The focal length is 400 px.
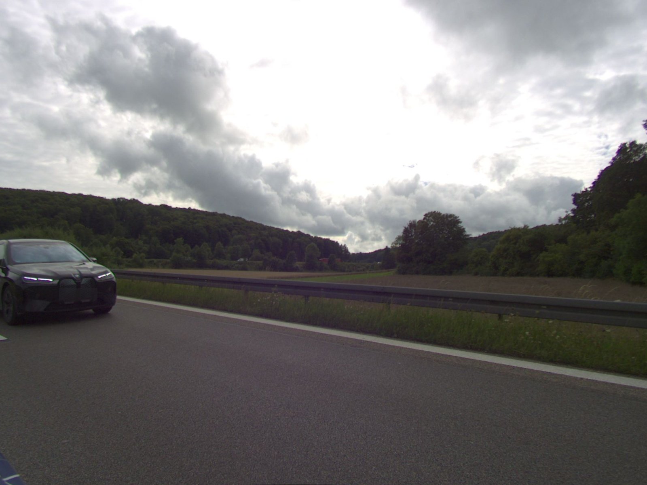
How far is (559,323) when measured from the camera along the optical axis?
19.6ft

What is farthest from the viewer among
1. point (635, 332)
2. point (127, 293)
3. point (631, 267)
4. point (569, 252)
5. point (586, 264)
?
point (569, 252)

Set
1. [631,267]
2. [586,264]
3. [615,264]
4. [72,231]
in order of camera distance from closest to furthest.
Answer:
[72,231]
[631,267]
[615,264]
[586,264]

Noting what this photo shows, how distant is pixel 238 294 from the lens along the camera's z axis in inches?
398

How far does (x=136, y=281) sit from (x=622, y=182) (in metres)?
67.3

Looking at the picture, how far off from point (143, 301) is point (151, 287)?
67cm

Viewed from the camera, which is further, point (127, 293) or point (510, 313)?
point (127, 293)

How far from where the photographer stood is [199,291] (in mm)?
10870

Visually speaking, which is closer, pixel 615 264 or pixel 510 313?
pixel 510 313

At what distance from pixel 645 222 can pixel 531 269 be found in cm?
2758

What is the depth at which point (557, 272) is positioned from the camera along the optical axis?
60.4 metres

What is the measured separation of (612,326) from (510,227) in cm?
8333

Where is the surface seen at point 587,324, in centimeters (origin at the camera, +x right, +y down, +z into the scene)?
(352, 107, 565)

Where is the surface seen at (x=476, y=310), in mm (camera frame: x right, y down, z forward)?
(2356, 1029, 6433)

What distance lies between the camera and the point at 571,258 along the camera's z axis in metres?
59.2

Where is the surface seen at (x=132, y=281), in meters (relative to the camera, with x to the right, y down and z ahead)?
(-6.16, 1.21, 12.64)

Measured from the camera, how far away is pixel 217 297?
9.88m

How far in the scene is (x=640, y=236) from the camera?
3880cm

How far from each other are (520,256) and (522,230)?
12.3 metres

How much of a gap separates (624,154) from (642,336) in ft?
227

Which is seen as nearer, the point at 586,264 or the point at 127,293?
the point at 127,293

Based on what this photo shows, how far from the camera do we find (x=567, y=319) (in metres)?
5.82

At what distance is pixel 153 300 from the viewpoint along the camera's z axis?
440 inches
